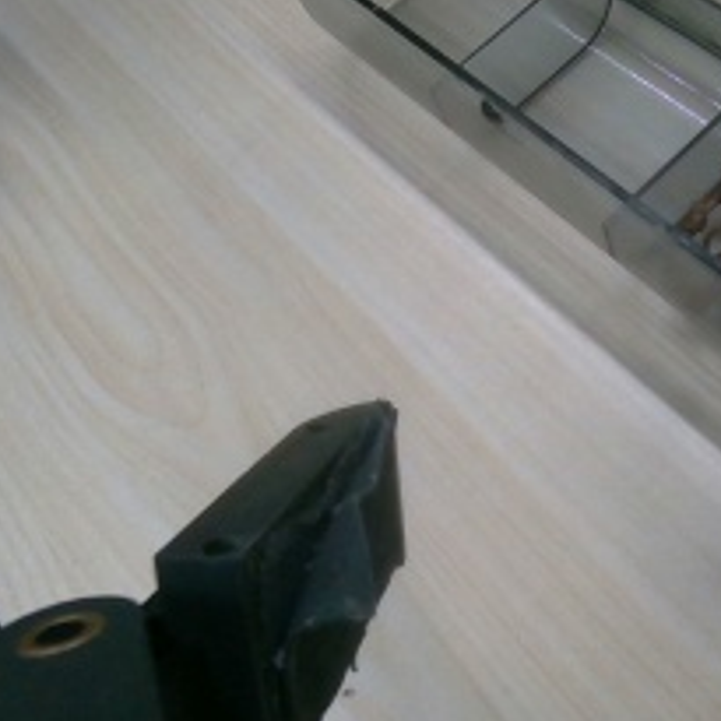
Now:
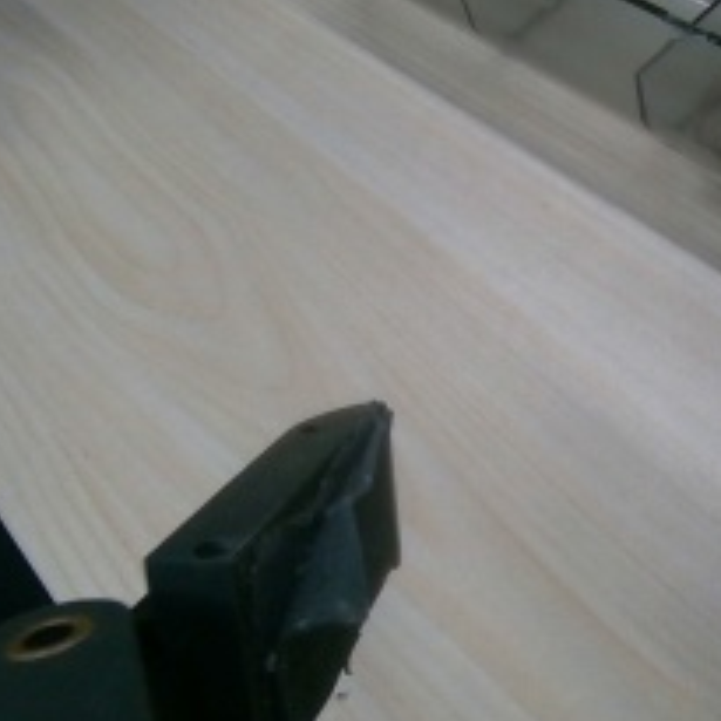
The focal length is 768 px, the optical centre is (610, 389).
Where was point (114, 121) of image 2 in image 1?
[96, 191]
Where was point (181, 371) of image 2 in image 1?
[163, 479]
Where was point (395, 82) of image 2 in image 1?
[375, 170]
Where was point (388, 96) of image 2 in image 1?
[367, 186]
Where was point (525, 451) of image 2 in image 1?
[485, 595]
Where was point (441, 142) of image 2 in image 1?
[418, 245]
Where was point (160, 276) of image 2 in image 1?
[142, 373]
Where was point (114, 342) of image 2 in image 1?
[100, 442]
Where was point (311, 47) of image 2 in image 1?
[292, 120]
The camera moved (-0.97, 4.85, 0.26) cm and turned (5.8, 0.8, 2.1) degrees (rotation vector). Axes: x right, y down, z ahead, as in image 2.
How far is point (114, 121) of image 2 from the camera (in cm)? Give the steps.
Match in image 1: (96, 191)
Lens distortion: small
With the camera's turn undone = (96, 191) rotated by (-5.8, -0.8, -2.1) degrees = (85, 289)
Parallax in y = 289 − 121 = 168 px
Pixels from centre = 289 − 389 = -100 px
Depth = (focal length × move down − pixels from centre × move ahead) ÷ parallax = (768 × 4.85 − (-100) × 0.26) ÷ 168 = (3724.8 − (-26)) ÷ 168 = 3750.8 ÷ 168 = 22.3 cm
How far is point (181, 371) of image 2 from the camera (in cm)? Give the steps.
Match in image 1: (163, 479)
Lens distortion: small
With the camera's turn undone = (163, 479) rotated by (-5.8, -0.8, -2.1) degrees = (145, 577)
Parallax in y = 577 − 371 = 206 px
Pixels from centre = 577 − 389 = 188 px
Depth = (focal length × move down − pixels from centre × move ahead) ÷ parallax = (768 × 4.85 − 188 × 0.26) ÷ 206 = (3724.8 − 48.88) ÷ 206 = 3675.92 ÷ 206 = 17.8 cm
